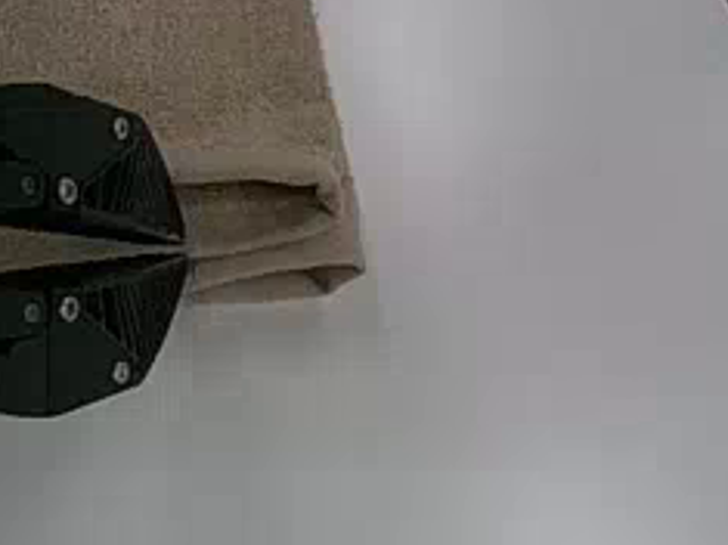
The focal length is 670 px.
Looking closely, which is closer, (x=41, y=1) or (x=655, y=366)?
(x=41, y=1)

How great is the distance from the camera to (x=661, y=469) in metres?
0.286

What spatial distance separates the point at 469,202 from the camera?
0.299 m

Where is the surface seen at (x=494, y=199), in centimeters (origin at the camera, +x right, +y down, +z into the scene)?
(6.0, -3.4, 30.5)

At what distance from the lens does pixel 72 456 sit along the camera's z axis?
203 millimetres

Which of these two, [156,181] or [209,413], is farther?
[209,413]

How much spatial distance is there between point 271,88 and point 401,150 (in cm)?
7.4

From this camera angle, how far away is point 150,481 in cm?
20.9

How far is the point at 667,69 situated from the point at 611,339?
204mm

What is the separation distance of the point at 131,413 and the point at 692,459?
23.6cm

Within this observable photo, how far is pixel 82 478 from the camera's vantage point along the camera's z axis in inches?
7.96

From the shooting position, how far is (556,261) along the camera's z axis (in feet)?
1.004

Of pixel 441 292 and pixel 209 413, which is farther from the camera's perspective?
pixel 441 292

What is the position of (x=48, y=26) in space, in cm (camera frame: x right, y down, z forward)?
(-11.1, -8.7, 24.0)

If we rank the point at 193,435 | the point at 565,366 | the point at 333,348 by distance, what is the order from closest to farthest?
1. the point at 193,435
2. the point at 333,348
3. the point at 565,366

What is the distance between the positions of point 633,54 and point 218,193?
29.7 cm

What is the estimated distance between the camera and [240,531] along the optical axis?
21.3 cm

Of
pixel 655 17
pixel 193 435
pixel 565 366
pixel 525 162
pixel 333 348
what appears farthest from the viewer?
pixel 655 17

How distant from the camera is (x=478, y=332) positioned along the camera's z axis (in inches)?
10.84

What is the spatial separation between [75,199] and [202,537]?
0.109m

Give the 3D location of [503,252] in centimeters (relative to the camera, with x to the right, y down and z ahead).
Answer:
(6.2, -0.9, 29.6)

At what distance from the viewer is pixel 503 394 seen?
0.268 metres

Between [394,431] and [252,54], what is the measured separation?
14.7 centimetres
